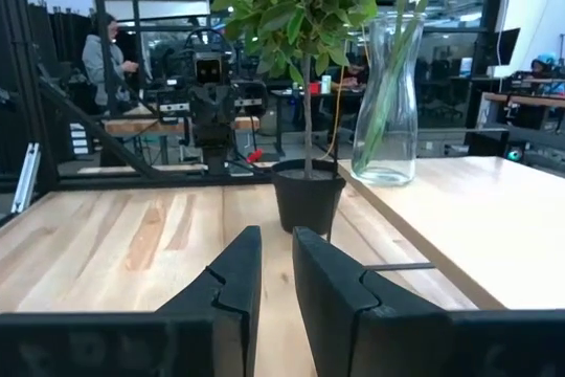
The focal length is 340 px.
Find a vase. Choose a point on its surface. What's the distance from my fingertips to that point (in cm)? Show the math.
Where the fingertips would meet: pixel (284, 245), depth ≈ 10.9 cm
Vase: pixel (386, 129), depth ≈ 30.8 cm
Ahead = object depth − fingertip depth = 30.8 − 10.9 = 19.9 cm
Right of the fingertips ≈ 11.2 cm
Down from the fingertips ≈ -7.1 cm
Total distance = √(ahead² + right² + down²) = √(19.9² + 11.2² + (-7.1)²) = 23.9 cm
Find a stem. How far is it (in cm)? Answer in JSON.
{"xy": [308, 57], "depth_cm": 41.8}
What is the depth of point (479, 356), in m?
0.037
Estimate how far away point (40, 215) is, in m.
0.615
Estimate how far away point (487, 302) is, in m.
0.160
